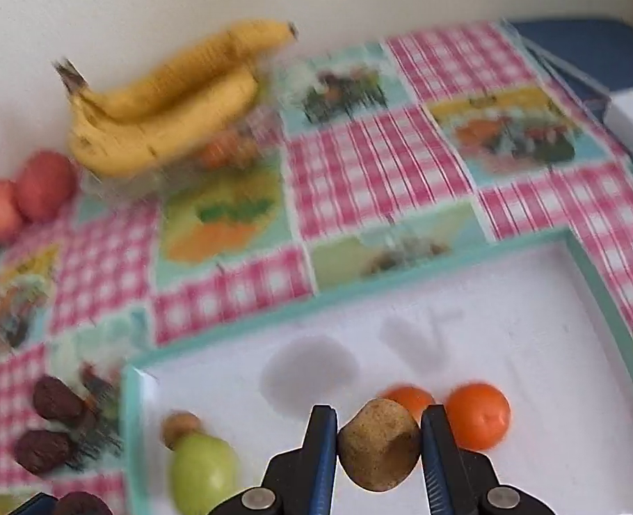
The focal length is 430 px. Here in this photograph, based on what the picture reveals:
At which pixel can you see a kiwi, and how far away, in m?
(380, 454), 0.102 m

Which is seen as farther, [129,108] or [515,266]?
[129,108]

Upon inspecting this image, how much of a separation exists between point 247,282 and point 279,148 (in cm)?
13.5

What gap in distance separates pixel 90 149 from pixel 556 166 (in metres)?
0.361

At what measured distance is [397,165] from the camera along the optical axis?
30.3cm

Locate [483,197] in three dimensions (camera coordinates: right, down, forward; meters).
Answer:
(0.110, -0.042, 0.268)

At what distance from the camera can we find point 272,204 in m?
0.316

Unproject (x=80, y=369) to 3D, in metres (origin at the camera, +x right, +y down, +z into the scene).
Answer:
(-0.191, 0.081, 0.294)

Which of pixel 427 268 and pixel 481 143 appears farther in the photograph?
pixel 481 143

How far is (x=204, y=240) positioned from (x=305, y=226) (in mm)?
80

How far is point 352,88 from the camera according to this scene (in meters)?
0.383

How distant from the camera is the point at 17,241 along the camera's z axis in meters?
0.425

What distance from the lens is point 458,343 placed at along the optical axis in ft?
0.742

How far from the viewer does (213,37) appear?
310 millimetres

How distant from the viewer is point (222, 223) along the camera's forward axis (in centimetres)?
32.2

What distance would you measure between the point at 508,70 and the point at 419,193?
0.186 metres

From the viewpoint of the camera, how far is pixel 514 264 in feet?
0.775

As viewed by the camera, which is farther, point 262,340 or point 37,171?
point 37,171
